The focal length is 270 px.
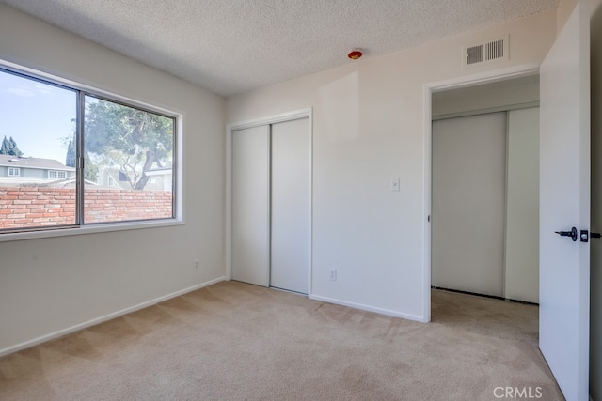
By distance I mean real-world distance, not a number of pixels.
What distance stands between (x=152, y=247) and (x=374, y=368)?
96.0 inches

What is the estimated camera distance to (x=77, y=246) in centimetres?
234

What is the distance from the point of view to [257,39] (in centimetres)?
238

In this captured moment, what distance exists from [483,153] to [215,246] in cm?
353

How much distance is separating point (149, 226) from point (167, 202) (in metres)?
0.42

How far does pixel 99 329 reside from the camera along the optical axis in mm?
2365

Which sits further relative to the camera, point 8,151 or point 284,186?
point 284,186

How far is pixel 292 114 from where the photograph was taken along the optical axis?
3188 millimetres

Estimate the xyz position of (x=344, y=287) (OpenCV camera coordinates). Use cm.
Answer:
(46, 93, 289)

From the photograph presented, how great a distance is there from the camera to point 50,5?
1.95 m

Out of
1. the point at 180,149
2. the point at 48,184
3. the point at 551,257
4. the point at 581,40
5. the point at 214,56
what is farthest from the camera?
the point at 180,149

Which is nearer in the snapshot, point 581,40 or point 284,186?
point 581,40

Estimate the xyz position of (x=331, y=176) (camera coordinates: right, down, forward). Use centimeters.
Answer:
(33, -26, 295)

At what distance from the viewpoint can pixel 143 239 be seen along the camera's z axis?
2840 mm

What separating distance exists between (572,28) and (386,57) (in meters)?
1.39

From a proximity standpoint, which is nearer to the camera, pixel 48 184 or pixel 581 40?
pixel 581 40

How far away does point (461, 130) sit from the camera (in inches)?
131

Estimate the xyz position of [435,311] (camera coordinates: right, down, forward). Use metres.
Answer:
(1.33, 1.10, 2.71)

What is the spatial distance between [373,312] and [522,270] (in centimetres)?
175

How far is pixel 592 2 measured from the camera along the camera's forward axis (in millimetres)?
1518

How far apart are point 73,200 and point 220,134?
1.85 m

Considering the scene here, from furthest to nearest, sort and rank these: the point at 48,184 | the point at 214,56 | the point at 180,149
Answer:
the point at 180,149 > the point at 214,56 > the point at 48,184

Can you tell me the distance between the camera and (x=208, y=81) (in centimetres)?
326
